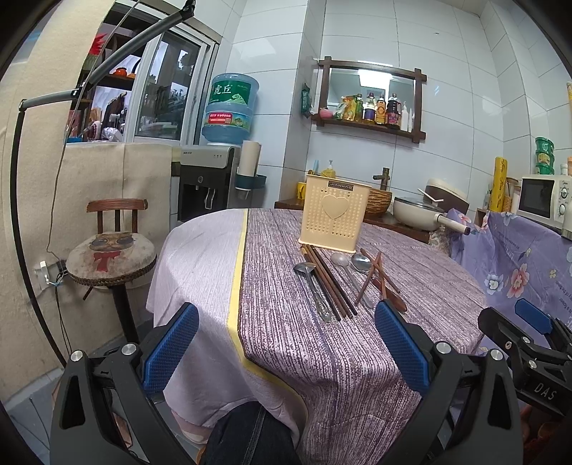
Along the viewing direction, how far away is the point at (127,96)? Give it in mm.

Approx. 680 mm

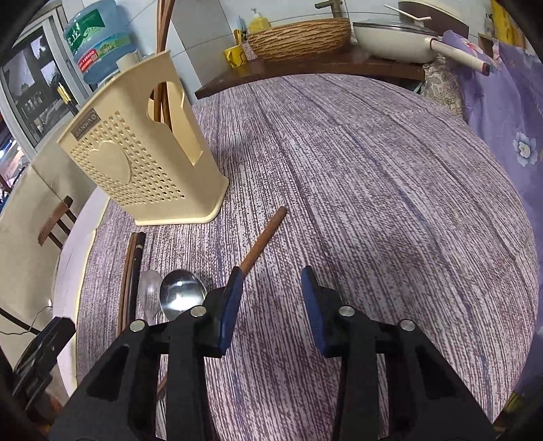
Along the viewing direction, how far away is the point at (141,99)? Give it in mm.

Approx. 101 mm

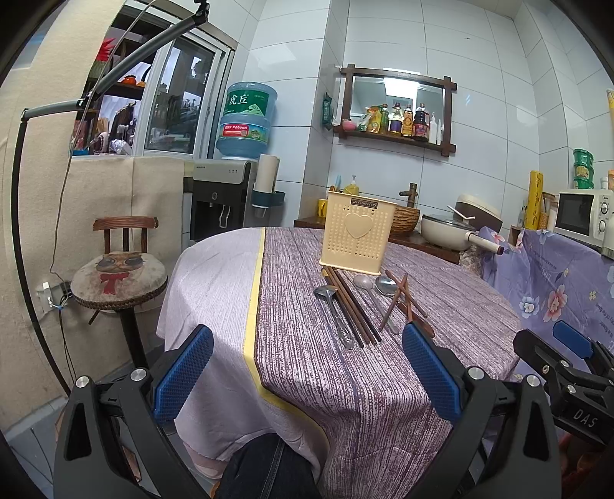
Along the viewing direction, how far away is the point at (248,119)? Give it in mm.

Approx. 919 mm

